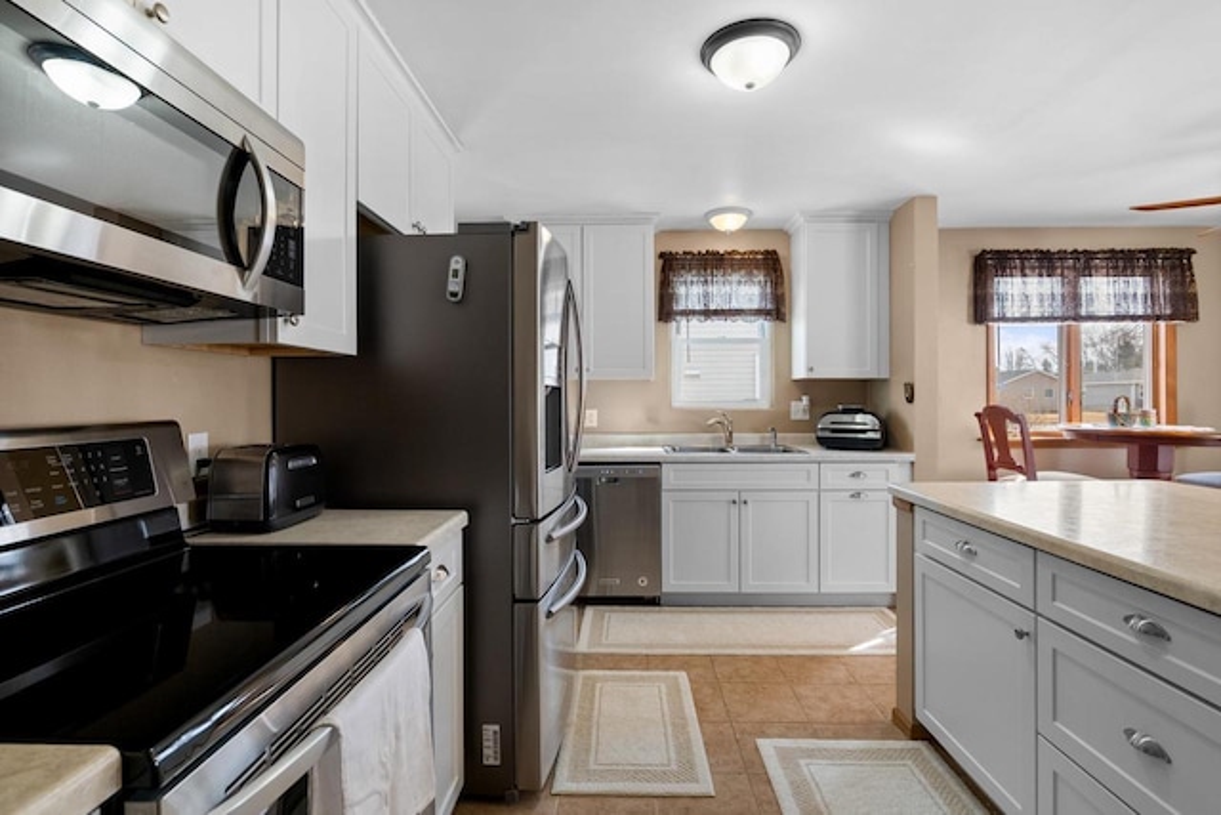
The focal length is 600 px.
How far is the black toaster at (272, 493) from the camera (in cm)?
143.9
